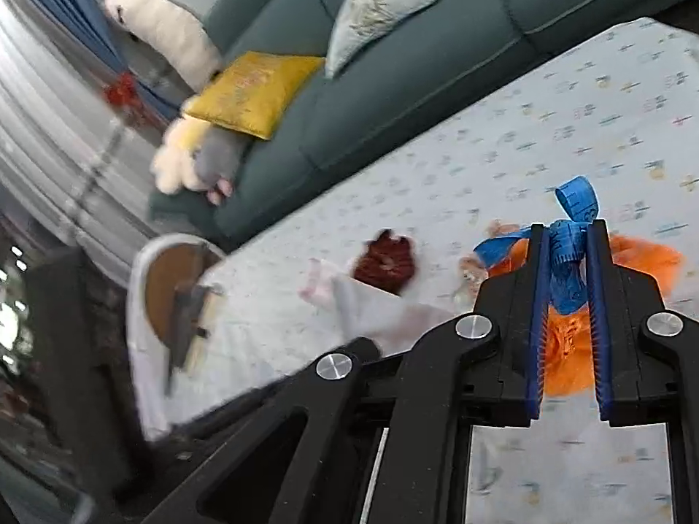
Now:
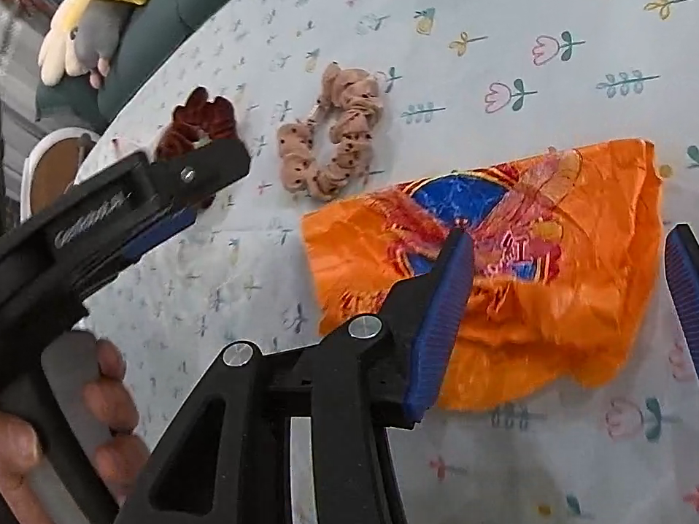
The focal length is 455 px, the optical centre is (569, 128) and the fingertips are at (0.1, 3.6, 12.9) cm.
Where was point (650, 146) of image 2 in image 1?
[680, 260]
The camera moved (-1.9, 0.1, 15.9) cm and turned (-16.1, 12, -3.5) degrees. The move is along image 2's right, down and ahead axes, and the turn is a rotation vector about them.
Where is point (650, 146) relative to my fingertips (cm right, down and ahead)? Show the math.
In image 1: (680, 260)
Lens distortion: too large to triangulate
Estimated depth ≈ 14.7 cm
Right of the camera = (x - centre x) × depth / focal length = (650 - 569) × 14.7 / 455 = 2.6 cm
Down from the camera = (y - centre y) × depth / focal length = (146 - 128) × 14.7 / 455 = 0.6 cm
Offset = (right, down, depth) - fingertips = (2.6, 0.6, 14.7) - (0.1, 3.6, 12.9) = (2.5, -3.0, 1.8) cm
Between the fingers? no
